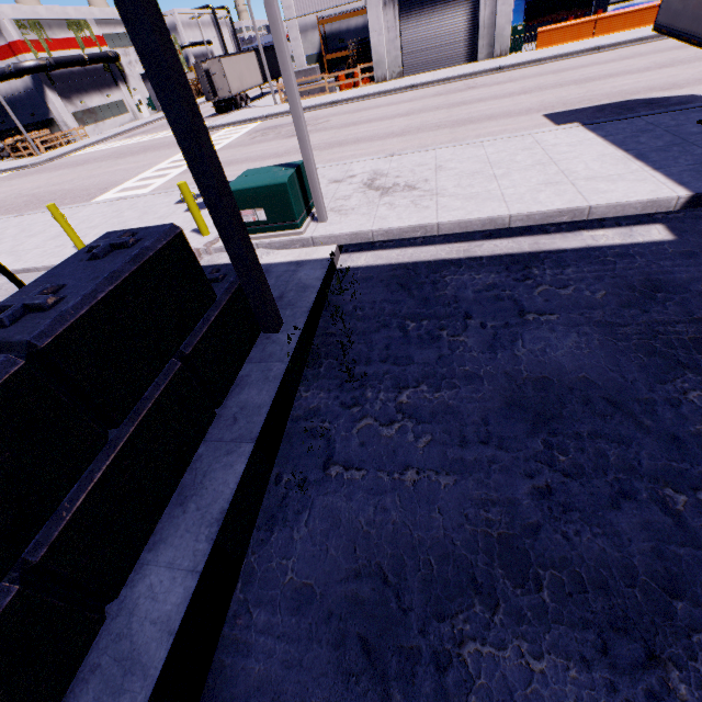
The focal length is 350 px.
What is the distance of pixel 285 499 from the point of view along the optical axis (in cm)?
393

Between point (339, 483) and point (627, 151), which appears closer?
point (339, 483)

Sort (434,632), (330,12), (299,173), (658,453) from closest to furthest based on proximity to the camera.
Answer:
(434,632) → (658,453) → (299,173) → (330,12)

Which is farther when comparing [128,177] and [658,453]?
[128,177]

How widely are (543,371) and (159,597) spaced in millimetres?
4625

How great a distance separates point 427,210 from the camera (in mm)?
7031

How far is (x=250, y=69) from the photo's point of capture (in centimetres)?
3388

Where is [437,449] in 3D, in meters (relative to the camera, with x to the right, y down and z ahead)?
(0.98, 1.12, 3.99)

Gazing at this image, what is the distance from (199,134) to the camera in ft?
11.8

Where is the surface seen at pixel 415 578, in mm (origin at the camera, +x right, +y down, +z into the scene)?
(581, 2059, 3176)

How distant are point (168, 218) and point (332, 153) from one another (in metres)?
6.75

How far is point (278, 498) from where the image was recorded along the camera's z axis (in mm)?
3953

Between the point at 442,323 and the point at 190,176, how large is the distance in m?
14.5

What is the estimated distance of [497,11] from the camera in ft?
72.0

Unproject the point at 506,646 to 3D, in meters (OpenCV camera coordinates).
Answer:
(1.22, 2.32, 2.75)

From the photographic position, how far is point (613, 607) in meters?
2.79

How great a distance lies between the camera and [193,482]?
11.8 ft

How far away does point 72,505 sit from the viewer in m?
2.56

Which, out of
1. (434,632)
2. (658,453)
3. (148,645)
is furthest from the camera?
(658,453)

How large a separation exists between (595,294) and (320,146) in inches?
514

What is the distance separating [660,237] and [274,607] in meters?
7.60

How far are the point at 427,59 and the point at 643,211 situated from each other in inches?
1017
